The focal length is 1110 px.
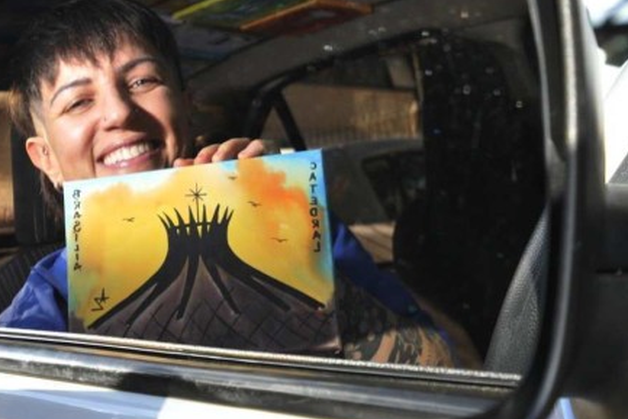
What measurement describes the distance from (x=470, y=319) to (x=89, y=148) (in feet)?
3.10

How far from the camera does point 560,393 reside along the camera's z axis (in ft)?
3.91

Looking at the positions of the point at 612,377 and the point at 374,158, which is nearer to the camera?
the point at 612,377

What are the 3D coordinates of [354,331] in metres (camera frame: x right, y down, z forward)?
(0.07, 0.21, 1.93)

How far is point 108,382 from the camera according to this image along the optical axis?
1872 millimetres

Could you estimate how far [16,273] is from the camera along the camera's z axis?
179 centimetres

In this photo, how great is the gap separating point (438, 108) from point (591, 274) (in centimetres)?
134

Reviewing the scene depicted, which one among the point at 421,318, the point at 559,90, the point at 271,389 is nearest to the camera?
the point at 559,90

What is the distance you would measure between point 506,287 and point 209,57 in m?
0.74

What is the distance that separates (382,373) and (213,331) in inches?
12.4

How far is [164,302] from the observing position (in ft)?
5.79

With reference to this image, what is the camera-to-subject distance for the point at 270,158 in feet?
5.86

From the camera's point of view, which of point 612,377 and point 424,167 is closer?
point 612,377

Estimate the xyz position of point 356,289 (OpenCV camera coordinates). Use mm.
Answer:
(76, 143, 1998)

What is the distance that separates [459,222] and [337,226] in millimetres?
469

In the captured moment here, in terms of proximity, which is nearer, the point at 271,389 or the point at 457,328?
the point at 271,389

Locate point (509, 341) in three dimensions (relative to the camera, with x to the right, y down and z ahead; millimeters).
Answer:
(285, 192, 1615)

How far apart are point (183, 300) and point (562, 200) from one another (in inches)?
31.6

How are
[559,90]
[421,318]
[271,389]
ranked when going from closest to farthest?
[559,90] → [271,389] → [421,318]

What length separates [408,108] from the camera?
2470 mm

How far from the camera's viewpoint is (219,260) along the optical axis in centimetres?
174

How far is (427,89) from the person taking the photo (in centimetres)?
244

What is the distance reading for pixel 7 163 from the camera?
176cm
